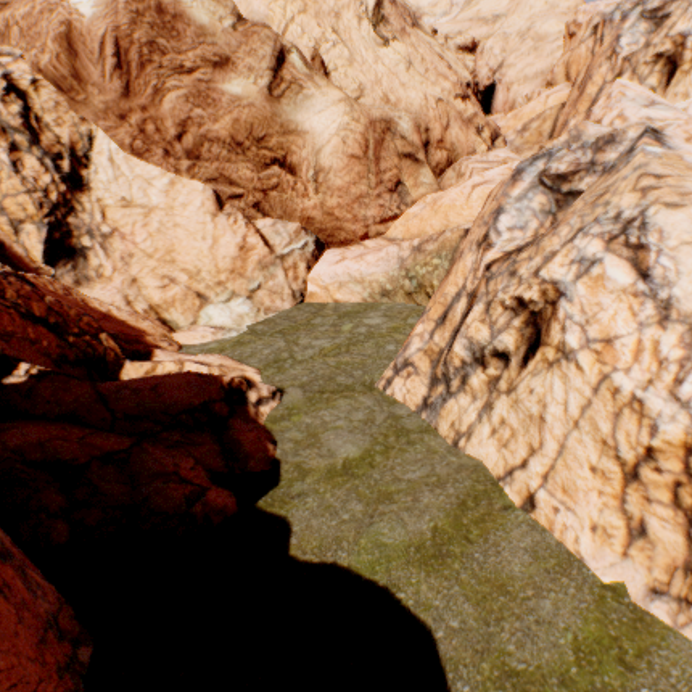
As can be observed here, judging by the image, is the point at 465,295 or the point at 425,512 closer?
the point at 425,512

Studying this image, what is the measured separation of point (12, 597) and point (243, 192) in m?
20.3

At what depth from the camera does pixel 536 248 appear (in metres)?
10.8

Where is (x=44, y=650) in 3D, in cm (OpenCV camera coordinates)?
(-357, 362, 673)

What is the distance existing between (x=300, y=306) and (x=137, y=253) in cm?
710

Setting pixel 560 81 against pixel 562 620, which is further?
pixel 560 81

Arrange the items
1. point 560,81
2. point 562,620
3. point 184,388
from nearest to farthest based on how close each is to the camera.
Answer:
point 562,620, point 184,388, point 560,81

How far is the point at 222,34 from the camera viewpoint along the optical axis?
22.8 metres

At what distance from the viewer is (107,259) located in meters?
22.0

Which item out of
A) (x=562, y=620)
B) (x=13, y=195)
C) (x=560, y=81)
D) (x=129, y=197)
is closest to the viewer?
(x=562, y=620)

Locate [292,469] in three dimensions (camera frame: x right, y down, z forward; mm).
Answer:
(-1183, 2791, 12171)

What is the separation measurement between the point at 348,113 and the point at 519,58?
43.8 meters

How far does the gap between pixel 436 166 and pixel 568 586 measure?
84.5ft

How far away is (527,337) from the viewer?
34.8 ft

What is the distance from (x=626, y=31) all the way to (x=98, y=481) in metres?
38.0

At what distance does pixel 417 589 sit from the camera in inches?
345

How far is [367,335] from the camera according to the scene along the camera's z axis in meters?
19.6

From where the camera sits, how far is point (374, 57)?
2850 centimetres

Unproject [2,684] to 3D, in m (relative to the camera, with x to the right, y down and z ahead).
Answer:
(-3.53, 3.50, 5.91)

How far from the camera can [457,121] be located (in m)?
30.2

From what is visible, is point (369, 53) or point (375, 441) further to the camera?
point (369, 53)

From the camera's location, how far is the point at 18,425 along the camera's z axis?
1156 centimetres

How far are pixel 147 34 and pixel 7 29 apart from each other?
619 centimetres
